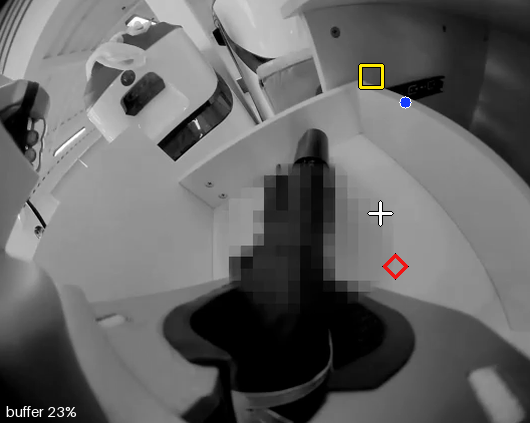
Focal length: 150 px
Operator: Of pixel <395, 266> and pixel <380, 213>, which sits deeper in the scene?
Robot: Pixel <380, 213>.
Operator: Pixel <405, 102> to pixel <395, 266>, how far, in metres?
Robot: ~0.163 m.
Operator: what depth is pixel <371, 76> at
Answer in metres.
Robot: ~0.147 m.
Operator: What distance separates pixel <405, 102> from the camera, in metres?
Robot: ~0.086 m.
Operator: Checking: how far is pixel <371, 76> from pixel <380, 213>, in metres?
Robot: ~0.213 m.
